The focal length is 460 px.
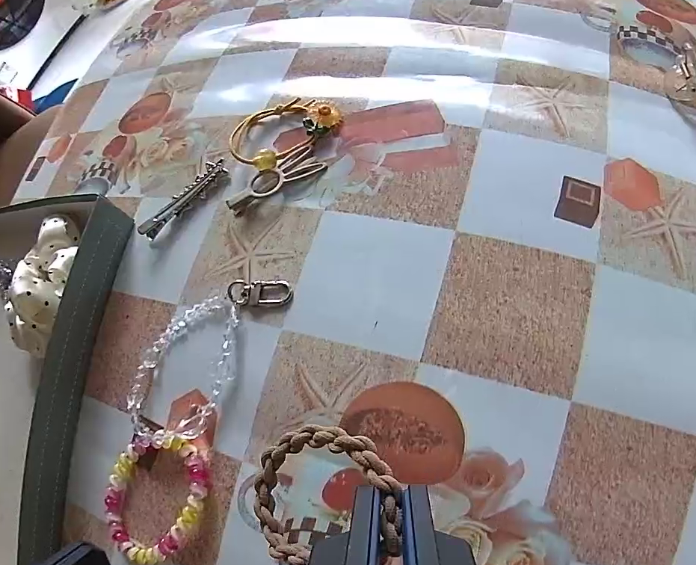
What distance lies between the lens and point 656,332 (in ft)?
0.549

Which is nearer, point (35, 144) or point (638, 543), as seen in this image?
point (638, 543)

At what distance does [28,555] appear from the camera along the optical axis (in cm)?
18.1

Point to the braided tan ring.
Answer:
(324, 489)

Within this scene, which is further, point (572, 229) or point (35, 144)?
point (35, 144)

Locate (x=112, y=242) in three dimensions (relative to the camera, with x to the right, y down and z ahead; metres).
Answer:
(-0.143, -0.031, 0.256)

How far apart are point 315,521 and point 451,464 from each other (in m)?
0.064

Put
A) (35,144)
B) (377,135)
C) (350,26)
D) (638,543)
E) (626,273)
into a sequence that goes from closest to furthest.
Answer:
(638,543) → (626,273) → (377,135) → (350,26) → (35,144)

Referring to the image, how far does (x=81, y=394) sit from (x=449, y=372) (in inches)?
8.27

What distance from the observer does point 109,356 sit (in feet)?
0.791

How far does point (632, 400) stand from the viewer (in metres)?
0.160

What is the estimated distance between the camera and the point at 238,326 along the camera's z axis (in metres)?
0.221

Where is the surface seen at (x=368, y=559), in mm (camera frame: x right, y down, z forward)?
(3, 52, 75)

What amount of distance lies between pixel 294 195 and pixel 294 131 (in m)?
0.047

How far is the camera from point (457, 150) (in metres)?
0.226

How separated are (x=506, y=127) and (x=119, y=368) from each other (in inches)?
9.70

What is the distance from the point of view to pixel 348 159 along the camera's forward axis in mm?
242

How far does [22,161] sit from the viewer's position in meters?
0.602
